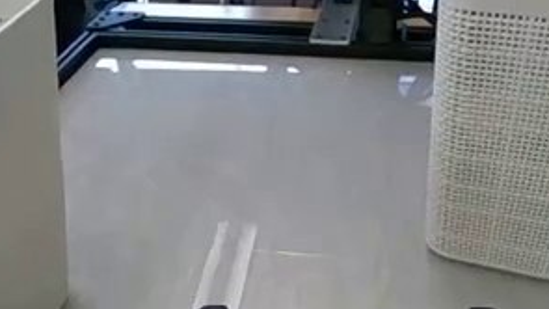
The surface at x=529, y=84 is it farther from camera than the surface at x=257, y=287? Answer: no
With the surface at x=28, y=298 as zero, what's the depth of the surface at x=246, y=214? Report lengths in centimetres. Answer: 16.3 centimeters
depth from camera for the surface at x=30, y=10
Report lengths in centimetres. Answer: 30.2 centimeters
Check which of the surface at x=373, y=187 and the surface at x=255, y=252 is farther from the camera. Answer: the surface at x=373, y=187
